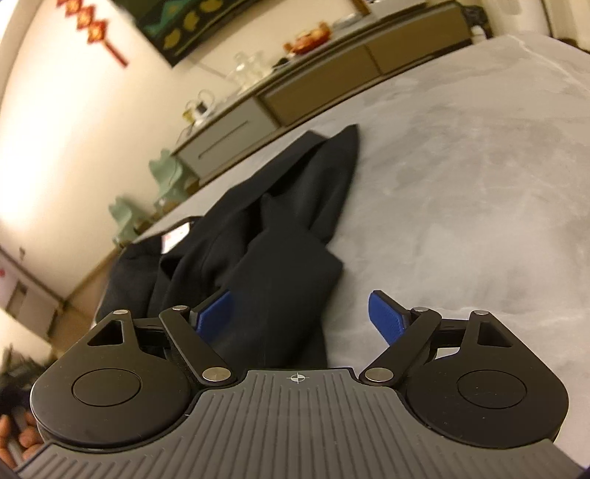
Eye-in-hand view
Can you tell me which is farther away, the spot at pixel (243, 358) or the spot at pixel (108, 74)? the spot at pixel (108, 74)
Work out how much farther the spot at pixel (435, 195) lies from the camera than the spot at pixel (469, 252) does. Round it. about 0.05 m
At what distance from the camera does the spot at pixel (501, 241) appear? Round it. about 0.16 m
Tell me how far it is between the spot at pixel (108, 74) and the spot at pixel (435, 195). Round it. about 2.13 m
depth of the spot at pixel (369, 194)
Round it. about 0.27 m
